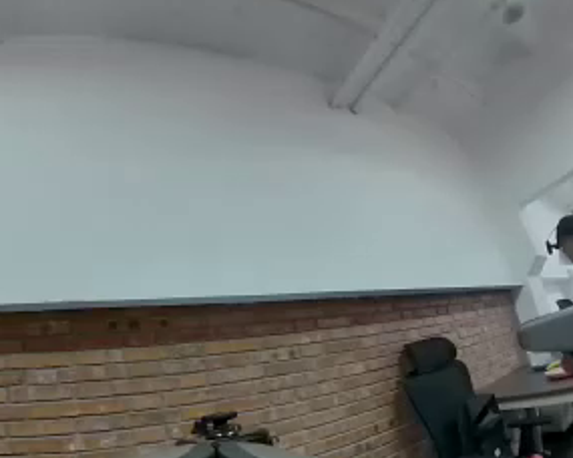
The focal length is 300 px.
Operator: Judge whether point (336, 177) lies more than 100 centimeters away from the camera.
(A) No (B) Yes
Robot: (B) Yes
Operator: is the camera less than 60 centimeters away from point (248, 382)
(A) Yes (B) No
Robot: (B) No
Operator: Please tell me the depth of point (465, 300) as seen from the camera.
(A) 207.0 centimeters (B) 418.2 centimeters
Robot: (A) 207.0 centimeters
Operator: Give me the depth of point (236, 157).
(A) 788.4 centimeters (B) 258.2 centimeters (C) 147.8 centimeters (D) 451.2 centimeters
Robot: (C) 147.8 centimeters
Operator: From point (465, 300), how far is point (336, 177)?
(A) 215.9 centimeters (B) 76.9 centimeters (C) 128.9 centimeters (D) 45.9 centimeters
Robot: (C) 128.9 centimeters
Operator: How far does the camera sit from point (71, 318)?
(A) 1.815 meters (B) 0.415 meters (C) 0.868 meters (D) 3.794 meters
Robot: (C) 0.868 meters
